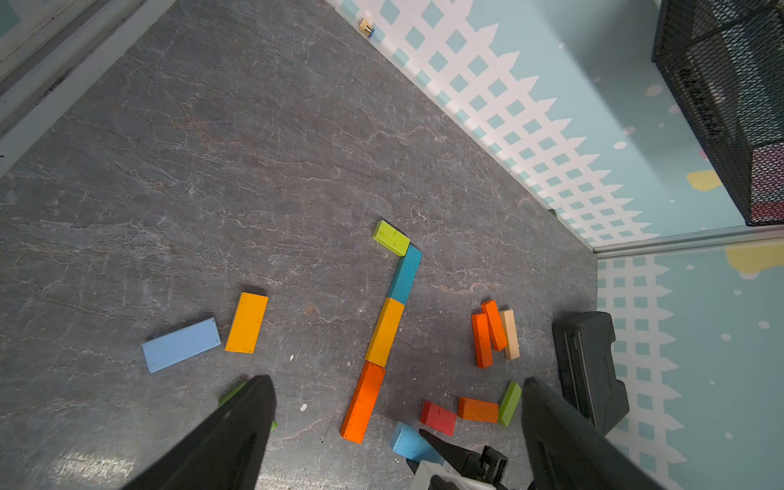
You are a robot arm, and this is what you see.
left or right for the long orange block at (368, 386) -> left
Estimate how much forward motion is left before the fingertips come level with the long orange block at (368, 386). [millimetres] -> approximately 186 mm
if the hand moves 100 mm straight ahead, does it still fall short of the yellow block at (249, 315) -> yes
wrist cam says up or down from the tool axis for the red block at (439, 419)? -> down
The red block at (439, 419) sits on which side of the fingers, left or right? -> right
The yellow block at (249, 315), left or right of the fingertips, and how much (millimetres)? -> left: 167 mm
Are my finger tips less than 600 mm off from the blue block at (194, 339)? -> yes
how far ahead of the gripper tips is the red block at (439, 419) along its axis
[millimetres] -> approximately 199 mm
